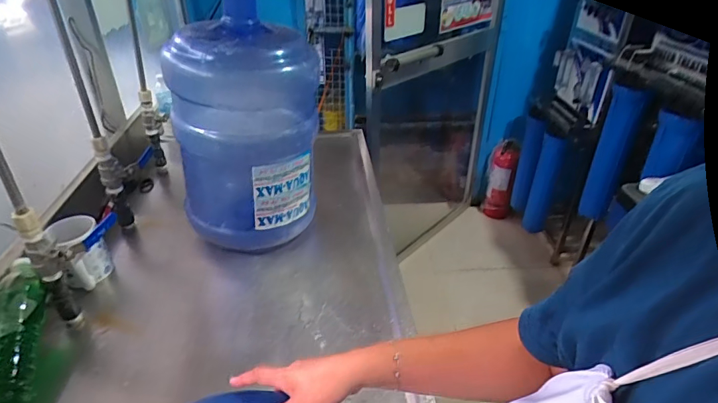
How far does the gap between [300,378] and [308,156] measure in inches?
17.13

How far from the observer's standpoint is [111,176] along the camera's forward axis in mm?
799

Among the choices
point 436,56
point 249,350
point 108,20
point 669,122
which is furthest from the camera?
point 436,56

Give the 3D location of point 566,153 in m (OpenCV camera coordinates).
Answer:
(0.882, -0.205, 1.821)

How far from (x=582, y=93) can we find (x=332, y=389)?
181.2 cm

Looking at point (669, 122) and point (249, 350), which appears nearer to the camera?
point (249, 350)

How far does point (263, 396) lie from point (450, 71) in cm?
206.6

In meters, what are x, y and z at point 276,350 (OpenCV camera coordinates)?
(-0.123, 0.223, 0.637)

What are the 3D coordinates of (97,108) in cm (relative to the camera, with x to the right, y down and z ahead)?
(-64.3, -22.9, 105.2)

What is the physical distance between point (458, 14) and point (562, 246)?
1238 millimetres

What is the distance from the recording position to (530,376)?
16.88 inches

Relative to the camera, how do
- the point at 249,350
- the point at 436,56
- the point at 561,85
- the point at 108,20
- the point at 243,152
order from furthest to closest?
the point at 561,85
the point at 436,56
the point at 108,20
the point at 243,152
the point at 249,350

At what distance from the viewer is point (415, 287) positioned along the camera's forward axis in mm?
1946

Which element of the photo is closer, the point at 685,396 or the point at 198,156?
the point at 685,396

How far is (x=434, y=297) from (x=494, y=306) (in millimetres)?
268

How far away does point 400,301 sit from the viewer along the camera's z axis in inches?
28.61

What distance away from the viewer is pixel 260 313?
688 millimetres

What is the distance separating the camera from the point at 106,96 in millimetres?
1070

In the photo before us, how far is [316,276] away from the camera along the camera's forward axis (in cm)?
79.8

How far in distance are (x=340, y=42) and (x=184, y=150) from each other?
2.209 meters

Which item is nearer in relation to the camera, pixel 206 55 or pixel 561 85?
pixel 206 55

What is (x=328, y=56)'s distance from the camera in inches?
106.32

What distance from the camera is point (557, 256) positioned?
2.135 meters
